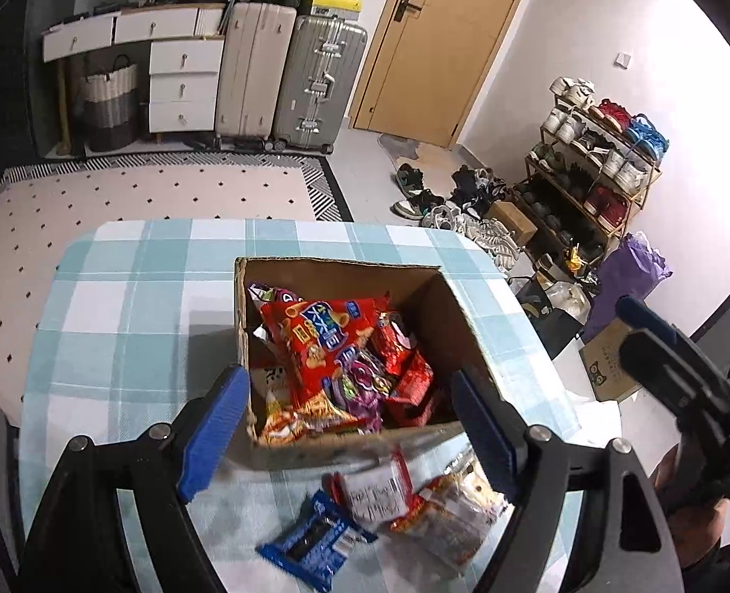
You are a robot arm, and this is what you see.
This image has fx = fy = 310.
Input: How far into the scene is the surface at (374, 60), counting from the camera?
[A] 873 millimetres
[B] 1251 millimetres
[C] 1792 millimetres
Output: C
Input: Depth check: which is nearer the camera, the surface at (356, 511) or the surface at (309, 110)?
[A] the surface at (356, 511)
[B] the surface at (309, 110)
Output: A
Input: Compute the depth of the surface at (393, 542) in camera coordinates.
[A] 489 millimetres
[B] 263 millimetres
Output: B
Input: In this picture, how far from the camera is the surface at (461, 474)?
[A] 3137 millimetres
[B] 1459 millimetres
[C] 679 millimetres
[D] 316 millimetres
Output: D
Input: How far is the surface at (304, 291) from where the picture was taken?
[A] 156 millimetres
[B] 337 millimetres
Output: B
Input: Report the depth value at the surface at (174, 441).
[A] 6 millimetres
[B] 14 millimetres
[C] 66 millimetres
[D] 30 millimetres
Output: C
